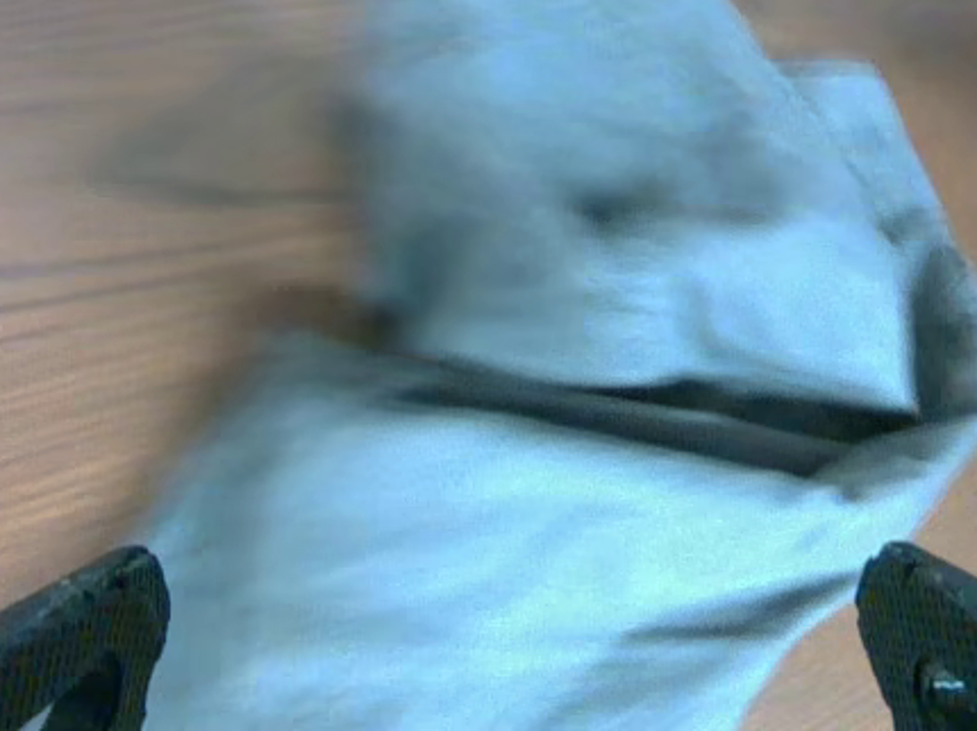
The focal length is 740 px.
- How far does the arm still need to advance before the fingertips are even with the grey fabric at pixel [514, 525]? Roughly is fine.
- 12 cm
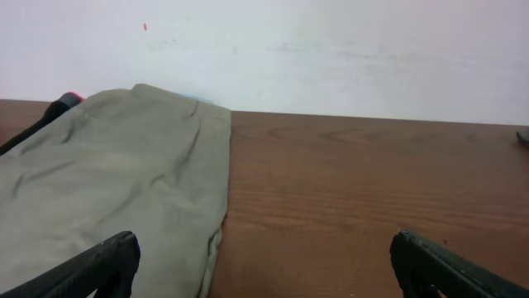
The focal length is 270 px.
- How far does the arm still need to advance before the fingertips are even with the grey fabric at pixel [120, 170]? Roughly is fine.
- 20 cm
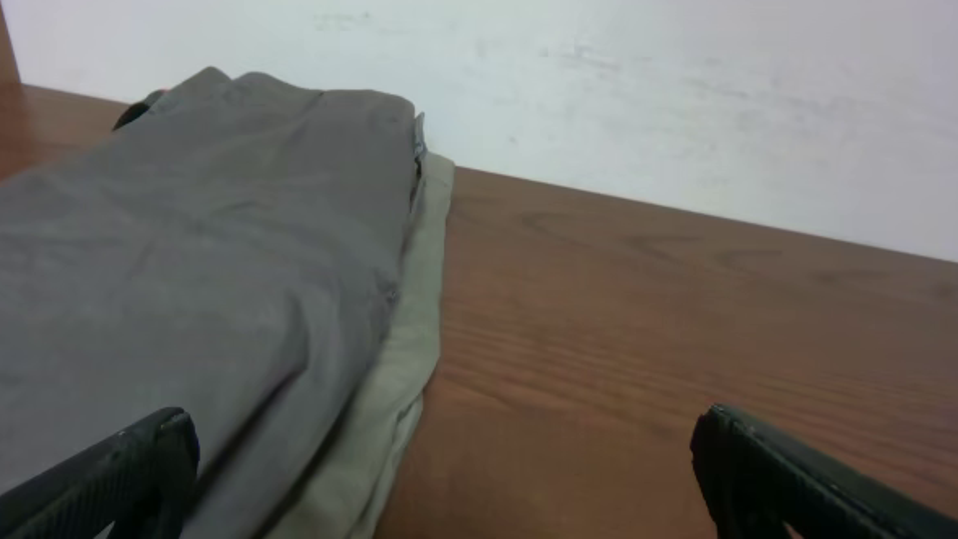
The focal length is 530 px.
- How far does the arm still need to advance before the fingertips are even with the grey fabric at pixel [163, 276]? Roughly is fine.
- 15 cm
